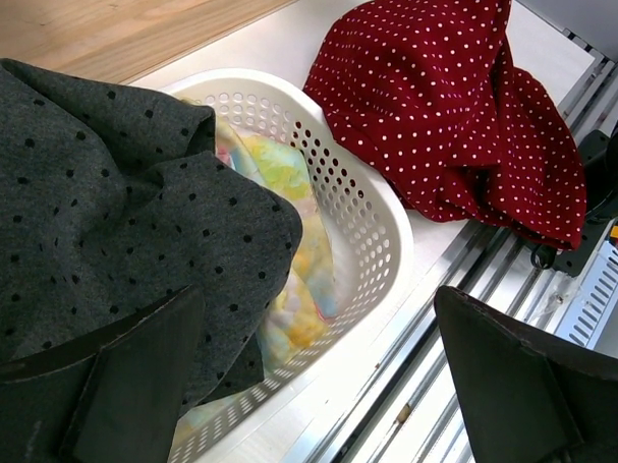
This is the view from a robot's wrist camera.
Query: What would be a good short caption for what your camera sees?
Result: Sorting fabrics at a laundry basket
Query: How far does the pale multicoloured cloth seen at [290, 294] sit from the gripper fingertips (cm)? Answer in JSON.
Result: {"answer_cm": 16}
Query: can u tell if the white perforated plastic basket seen at [379, 232] is left or right of gripper
Answer in JSON.
Result: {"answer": "right"}
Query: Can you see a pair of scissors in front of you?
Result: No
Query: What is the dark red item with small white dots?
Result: A piece of polka-dot fabric
